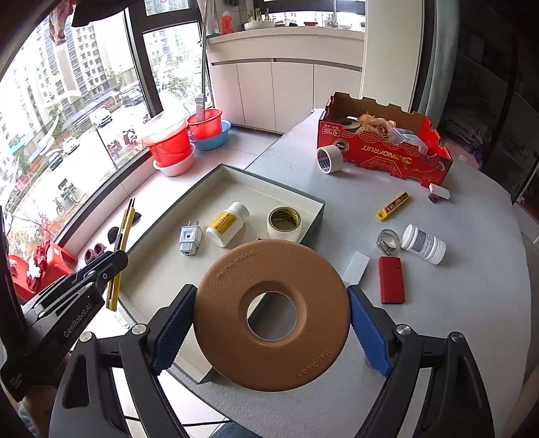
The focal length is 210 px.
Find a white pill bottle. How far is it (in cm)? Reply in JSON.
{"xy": [227, 223], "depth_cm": 27.5}
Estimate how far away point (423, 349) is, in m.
0.056
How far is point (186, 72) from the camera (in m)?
1.189
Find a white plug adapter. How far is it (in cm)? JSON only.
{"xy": [189, 239], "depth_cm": 28.3}
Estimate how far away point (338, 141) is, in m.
0.370
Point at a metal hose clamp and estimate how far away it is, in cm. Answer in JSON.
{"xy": [387, 241], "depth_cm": 28.6}
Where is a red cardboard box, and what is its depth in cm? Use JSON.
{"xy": [384, 151], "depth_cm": 34.2}
